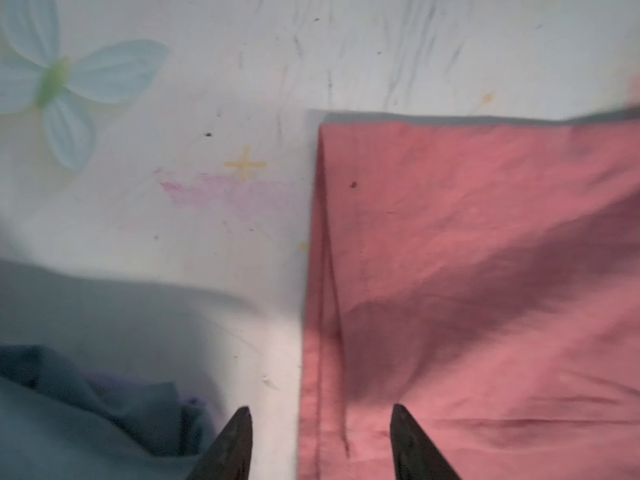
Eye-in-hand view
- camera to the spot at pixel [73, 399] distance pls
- about 10.3 centimetres
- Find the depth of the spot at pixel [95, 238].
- about 15.6 centimetres
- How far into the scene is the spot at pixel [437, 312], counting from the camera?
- about 14.0 centimetres
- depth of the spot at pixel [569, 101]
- about 15.1 centimetres
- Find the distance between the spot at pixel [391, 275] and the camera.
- about 14.4 centimetres
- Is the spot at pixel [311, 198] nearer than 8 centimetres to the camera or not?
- no
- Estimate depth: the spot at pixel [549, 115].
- about 15.1 centimetres
